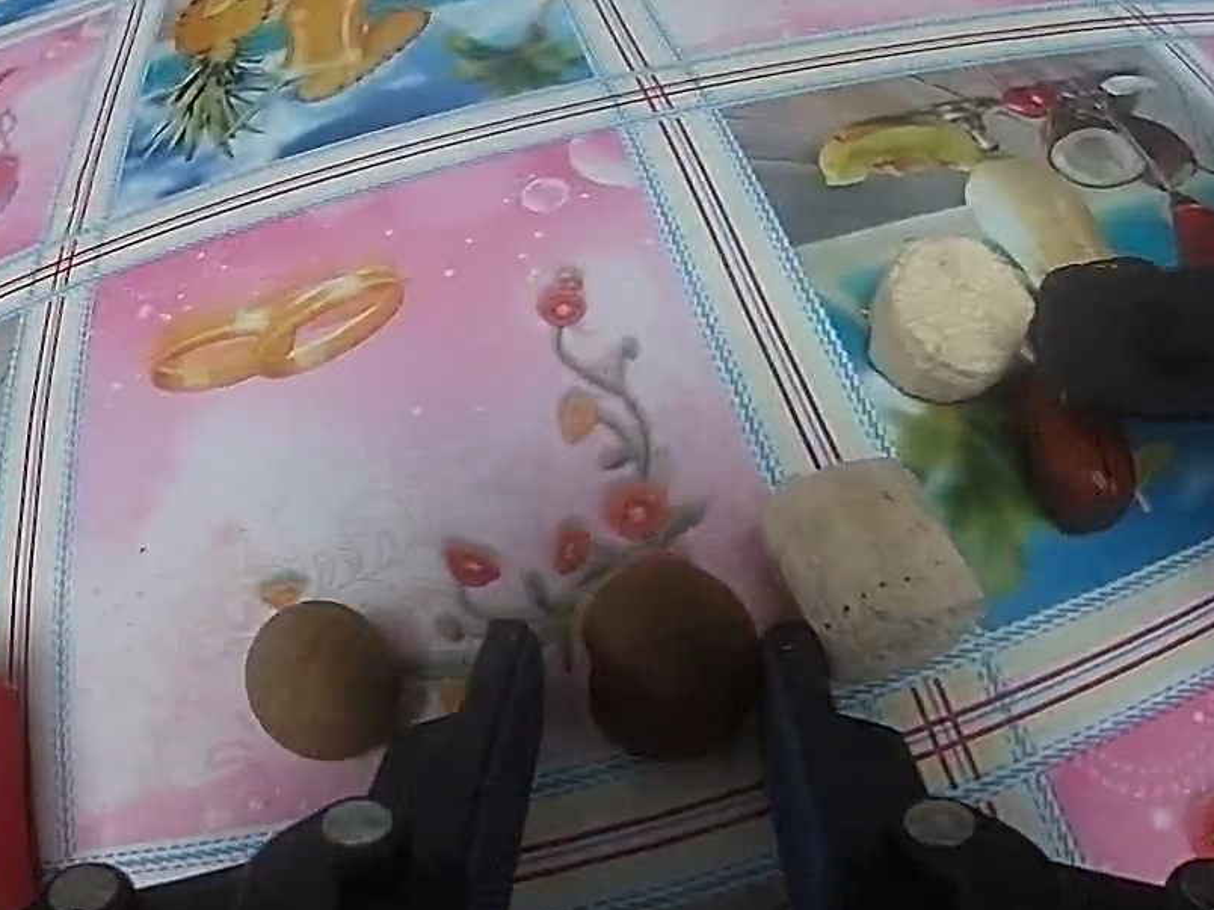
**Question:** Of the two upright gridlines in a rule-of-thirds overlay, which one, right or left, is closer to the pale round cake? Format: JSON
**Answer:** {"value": "right"}

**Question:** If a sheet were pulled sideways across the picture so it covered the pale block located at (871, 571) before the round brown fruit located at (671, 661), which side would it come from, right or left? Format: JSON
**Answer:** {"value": "right"}

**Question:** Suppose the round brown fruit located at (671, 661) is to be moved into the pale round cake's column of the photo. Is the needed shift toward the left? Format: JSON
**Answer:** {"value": "no"}

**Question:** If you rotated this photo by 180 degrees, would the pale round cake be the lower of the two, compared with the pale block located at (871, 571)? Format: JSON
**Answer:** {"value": "yes"}

